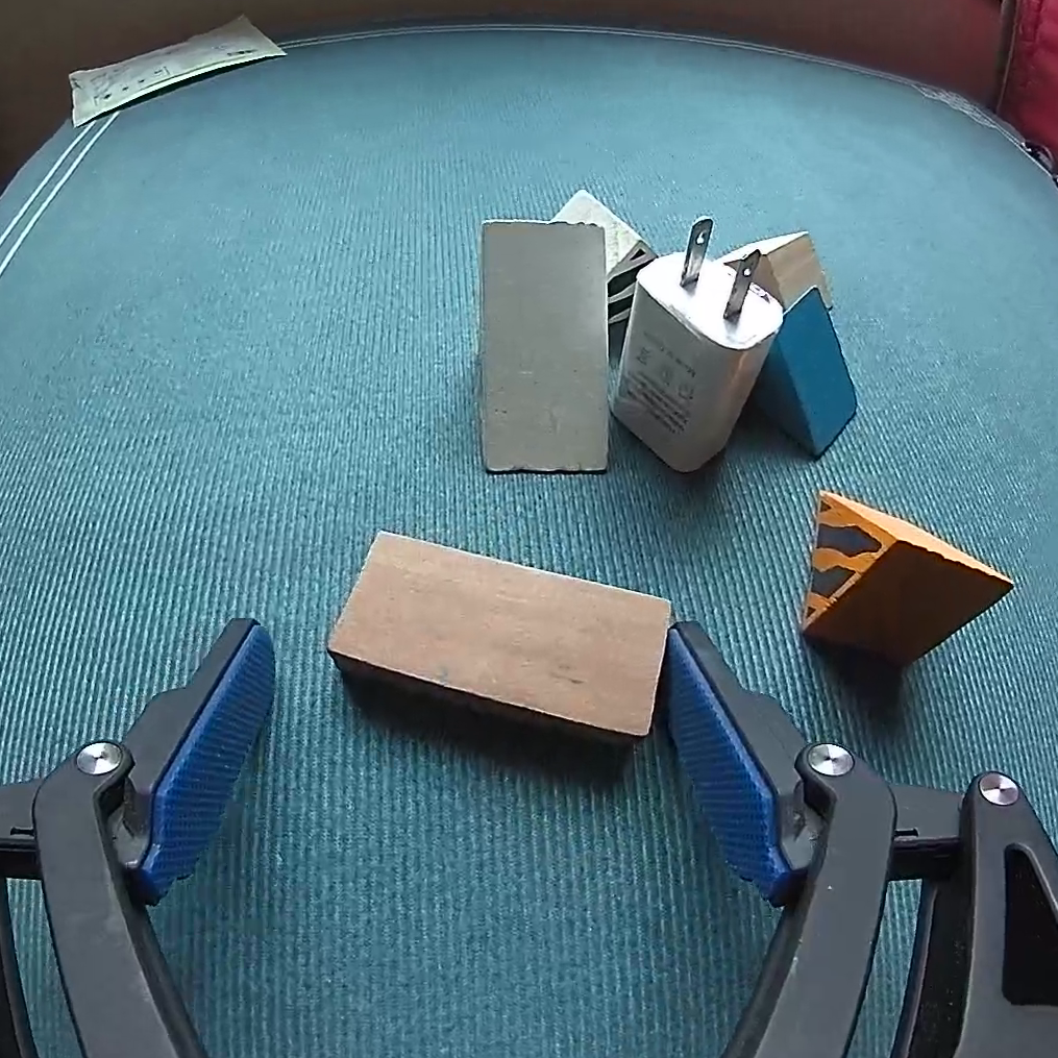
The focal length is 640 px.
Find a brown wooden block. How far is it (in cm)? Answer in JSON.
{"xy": [533, 642], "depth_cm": 11.0}
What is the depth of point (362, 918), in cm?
9.2
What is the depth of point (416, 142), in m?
0.260
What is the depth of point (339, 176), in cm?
24.2
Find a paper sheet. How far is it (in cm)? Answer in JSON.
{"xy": [104, 87], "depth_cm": 34.0}
